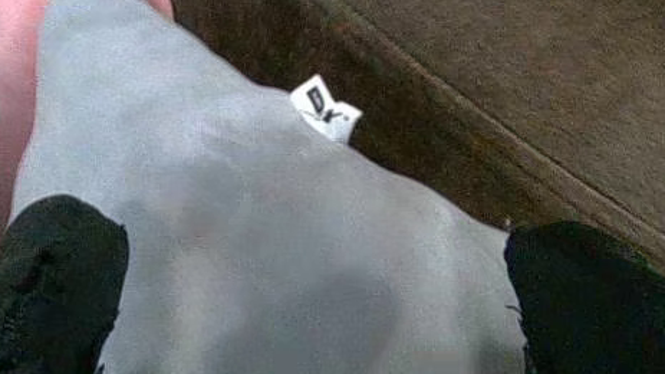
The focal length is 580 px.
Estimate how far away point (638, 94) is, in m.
0.156
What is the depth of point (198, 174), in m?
0.160
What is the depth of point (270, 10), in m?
0.219
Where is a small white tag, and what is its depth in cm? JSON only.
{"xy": [329, 117], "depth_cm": 18.7}
